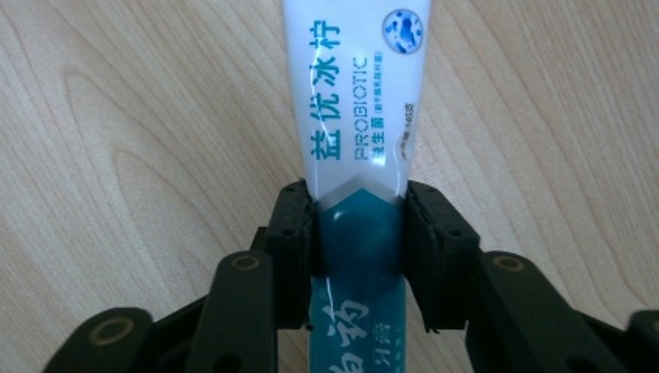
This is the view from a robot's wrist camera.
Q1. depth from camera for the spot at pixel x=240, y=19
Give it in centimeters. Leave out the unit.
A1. 10.6

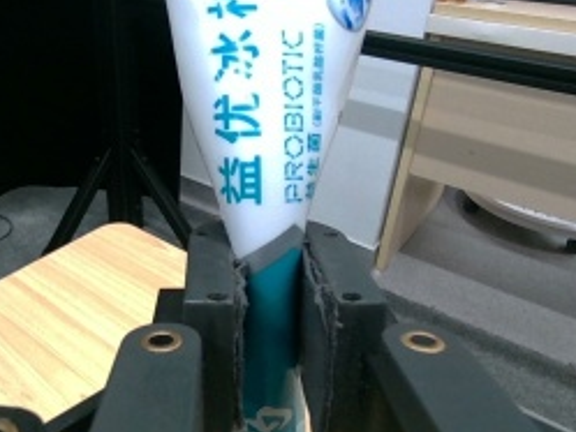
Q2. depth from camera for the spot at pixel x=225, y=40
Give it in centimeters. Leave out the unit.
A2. 7.9

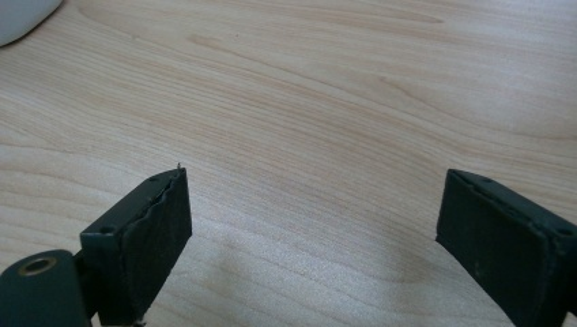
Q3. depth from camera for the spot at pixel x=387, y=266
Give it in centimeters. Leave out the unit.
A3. 11.4

